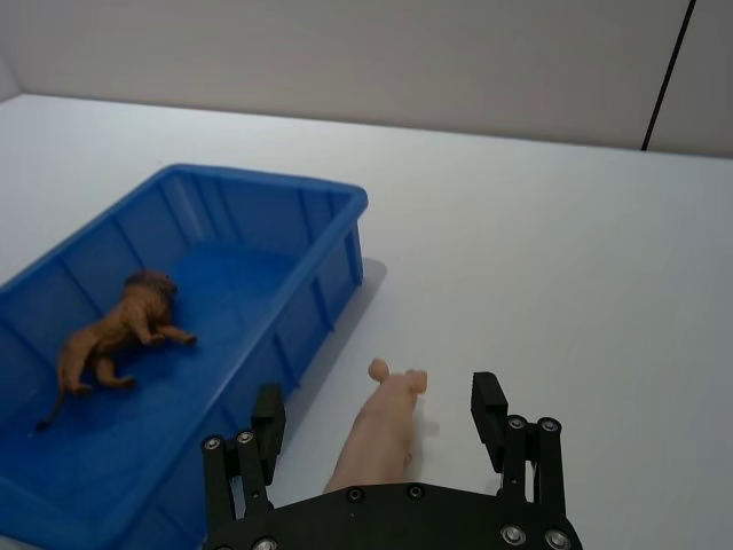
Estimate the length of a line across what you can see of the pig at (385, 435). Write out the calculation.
Real span: about 2.9 cm
Endpoints: (353, 424), (412, 445)
Span in pixels = sqrt((412 - 353)^2 + (445 - 424)^2) = 63 px
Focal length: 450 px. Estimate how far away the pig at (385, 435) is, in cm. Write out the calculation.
Depth = focal length * real span / span in pixels = 450 * 2.9 / 63 = 20.7 cm
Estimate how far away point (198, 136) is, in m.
0.566
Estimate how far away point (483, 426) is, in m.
0.161
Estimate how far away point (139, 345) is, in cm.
31.1
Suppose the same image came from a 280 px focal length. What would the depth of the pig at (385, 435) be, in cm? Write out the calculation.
Depth = focal length * real span / span in pixels = 280 * 2.9 / 63 = 12.9 cm
